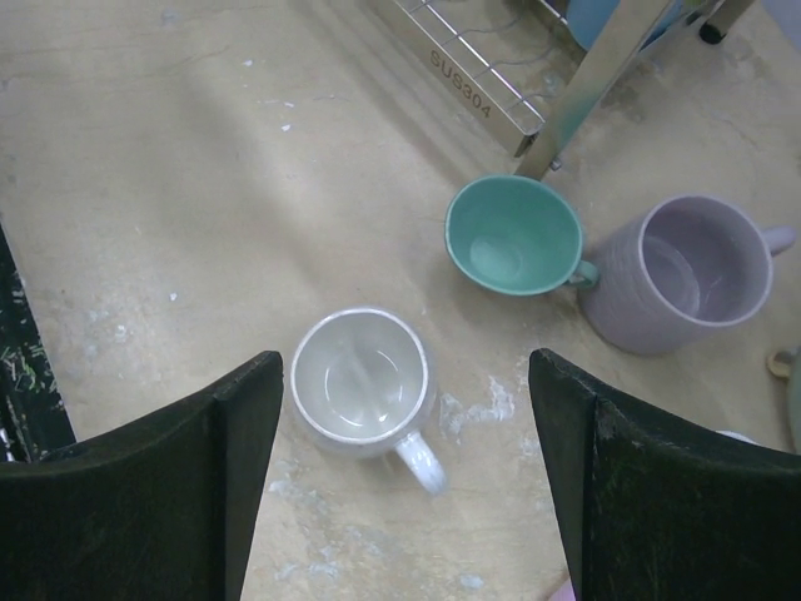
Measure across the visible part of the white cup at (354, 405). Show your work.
True size: about 7.9 cm
Edges: (296, 412), (434, 396)
Apparent size = sqrt((434 - 296)^2 + (412 - 396)^2) = 139 px
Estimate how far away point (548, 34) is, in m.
0.447
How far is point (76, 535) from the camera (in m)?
0.058
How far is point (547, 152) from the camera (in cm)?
33.6
